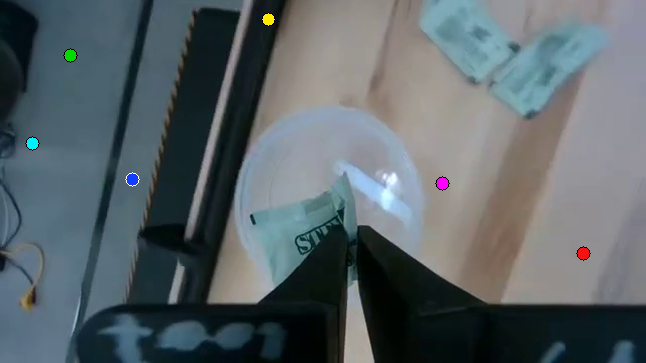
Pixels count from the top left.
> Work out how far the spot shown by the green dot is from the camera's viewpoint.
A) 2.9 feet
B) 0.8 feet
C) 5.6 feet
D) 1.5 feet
C)
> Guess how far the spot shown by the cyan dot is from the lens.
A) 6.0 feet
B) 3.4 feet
A)
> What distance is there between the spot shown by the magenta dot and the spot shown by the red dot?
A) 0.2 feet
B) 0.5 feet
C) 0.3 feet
C)
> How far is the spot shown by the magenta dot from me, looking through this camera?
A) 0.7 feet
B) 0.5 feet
A)
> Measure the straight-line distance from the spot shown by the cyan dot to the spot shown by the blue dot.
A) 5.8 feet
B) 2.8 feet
B)
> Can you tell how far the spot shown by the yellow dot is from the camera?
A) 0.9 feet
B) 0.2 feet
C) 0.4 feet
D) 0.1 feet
A)
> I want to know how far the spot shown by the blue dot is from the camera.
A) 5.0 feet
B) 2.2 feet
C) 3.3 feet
A)
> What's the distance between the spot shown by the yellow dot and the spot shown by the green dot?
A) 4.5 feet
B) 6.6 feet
B)
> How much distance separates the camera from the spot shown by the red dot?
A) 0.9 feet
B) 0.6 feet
B)
